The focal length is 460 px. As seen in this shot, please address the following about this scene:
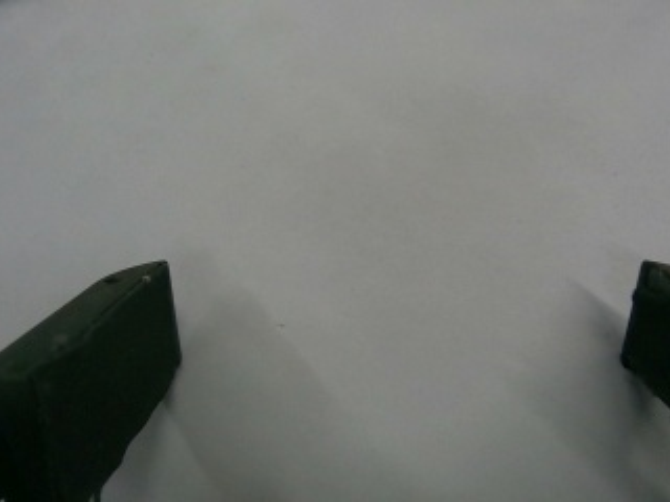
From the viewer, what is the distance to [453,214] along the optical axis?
0.358ft

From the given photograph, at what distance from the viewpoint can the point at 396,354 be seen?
95 millimetres

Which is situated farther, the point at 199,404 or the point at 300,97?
the point at 300,97

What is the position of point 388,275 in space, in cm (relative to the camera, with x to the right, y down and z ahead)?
(1.2, 0.5, 10.3)

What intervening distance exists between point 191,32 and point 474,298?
116mm

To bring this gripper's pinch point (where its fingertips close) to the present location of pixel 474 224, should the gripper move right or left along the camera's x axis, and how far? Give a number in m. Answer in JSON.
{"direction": "right", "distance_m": 0.019}

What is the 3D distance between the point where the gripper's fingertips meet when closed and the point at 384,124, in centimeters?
4.2

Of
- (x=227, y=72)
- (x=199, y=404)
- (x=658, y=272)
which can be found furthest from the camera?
(x=227, y=72)

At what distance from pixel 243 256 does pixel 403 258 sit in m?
0.037

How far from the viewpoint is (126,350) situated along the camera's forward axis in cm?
7.1

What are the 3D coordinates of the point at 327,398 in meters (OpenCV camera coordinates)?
(-0.001, 0.030, 0.092)

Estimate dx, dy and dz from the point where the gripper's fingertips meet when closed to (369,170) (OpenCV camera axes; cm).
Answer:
(-0.6, -2.7, 0.4)

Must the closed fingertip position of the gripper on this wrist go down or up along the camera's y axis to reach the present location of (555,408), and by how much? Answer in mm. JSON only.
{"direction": "down", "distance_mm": 25}

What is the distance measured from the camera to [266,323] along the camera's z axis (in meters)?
0.100

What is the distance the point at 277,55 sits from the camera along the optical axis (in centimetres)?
13.6

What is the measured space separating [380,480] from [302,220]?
59 mm

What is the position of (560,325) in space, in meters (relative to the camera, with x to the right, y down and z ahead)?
(0.049, 0.016, 0.096)

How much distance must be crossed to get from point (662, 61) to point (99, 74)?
0.165 metres

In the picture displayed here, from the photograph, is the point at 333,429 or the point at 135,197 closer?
the point at 333,429

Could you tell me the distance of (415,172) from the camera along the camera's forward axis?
115mm

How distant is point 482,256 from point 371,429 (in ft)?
0.151

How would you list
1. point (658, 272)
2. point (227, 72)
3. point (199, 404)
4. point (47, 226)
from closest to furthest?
point (658, 272), point (199, 404), point (47, 226), point (227, 72)

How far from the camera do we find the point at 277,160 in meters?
0.119

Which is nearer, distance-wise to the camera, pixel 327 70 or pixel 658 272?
pixel 658 272

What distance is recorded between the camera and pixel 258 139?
0.401 feet

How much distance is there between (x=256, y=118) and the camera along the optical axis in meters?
0.126

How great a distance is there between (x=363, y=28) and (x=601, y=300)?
0.338 feet
